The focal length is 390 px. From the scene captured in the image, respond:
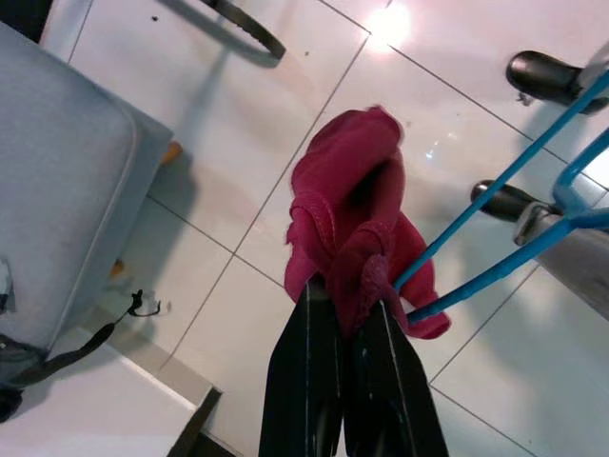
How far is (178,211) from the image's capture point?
3.141 ft

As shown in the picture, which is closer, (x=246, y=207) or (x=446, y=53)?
(x=446, y=53)

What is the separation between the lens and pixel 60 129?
1.842ft

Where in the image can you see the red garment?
(347, 224)

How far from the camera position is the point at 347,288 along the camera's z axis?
0.08 metres

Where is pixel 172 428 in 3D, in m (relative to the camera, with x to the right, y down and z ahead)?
(-0.306, 0.472, 0.898)

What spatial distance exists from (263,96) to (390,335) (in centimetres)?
83.8

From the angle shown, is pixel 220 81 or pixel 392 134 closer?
pixel 392 134

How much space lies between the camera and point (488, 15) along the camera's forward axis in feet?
2.38

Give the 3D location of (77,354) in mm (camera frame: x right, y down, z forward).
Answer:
(-422, 239, 719)

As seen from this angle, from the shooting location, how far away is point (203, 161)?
0.91 m

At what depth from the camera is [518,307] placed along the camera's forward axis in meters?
0.86

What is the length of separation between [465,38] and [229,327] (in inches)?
33.40

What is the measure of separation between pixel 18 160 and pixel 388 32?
2.269 feet

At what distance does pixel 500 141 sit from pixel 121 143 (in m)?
0.70

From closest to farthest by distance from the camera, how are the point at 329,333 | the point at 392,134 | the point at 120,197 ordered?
1. the point at 329,333
2. the point at 392,134
3. the point at 120,197

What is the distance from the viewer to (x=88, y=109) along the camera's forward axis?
22.06 inches

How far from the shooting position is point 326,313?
7.6 cm
